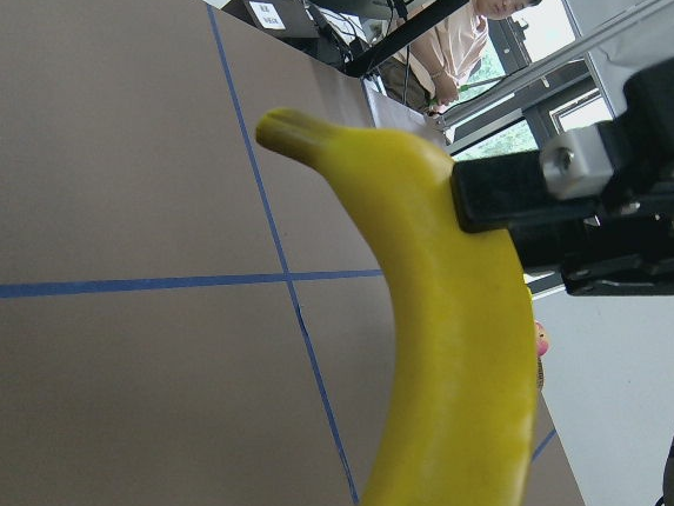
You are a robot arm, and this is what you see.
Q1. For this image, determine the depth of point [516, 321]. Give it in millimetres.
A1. 155

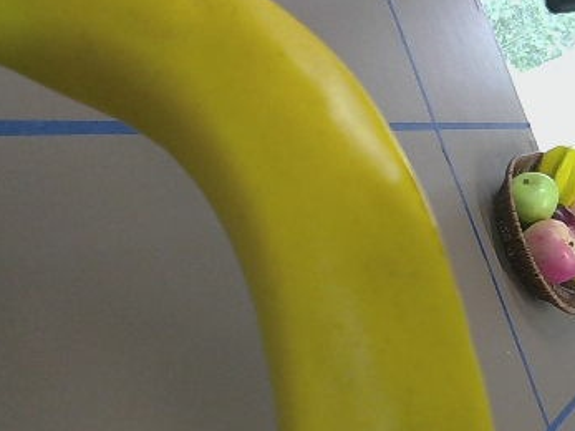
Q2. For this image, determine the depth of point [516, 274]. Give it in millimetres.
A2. 1014

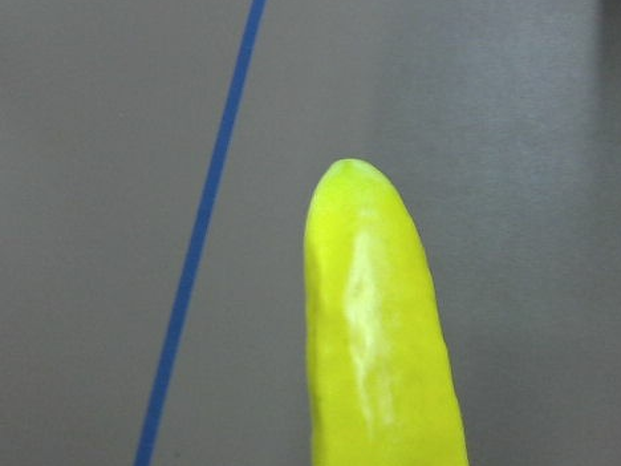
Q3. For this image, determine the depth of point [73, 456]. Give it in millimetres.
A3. 378

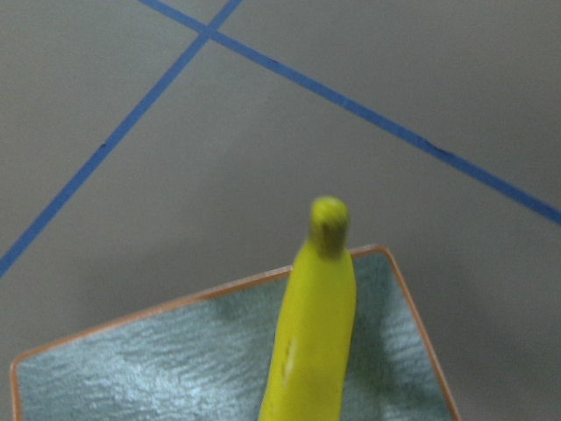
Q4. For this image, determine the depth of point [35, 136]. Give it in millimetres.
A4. 326

